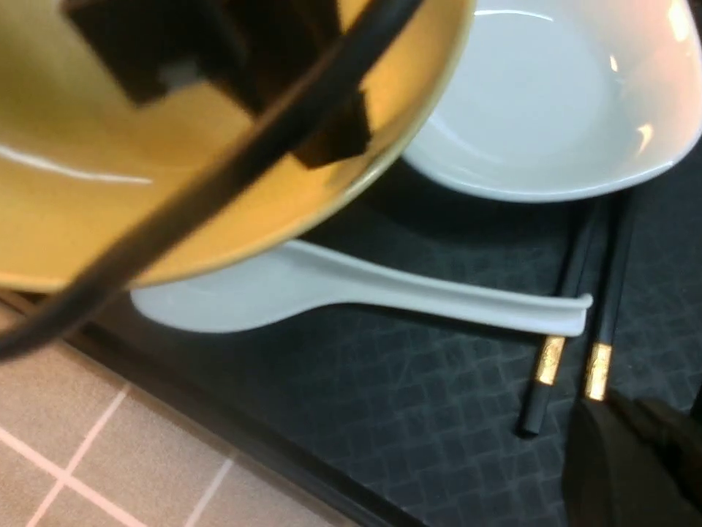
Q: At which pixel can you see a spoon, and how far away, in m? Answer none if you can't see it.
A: column 370, row 289, 0.25 metres
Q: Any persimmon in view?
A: No.
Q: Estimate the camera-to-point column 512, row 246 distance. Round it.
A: 0.26 metres.
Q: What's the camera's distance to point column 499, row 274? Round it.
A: 0.25 metres.
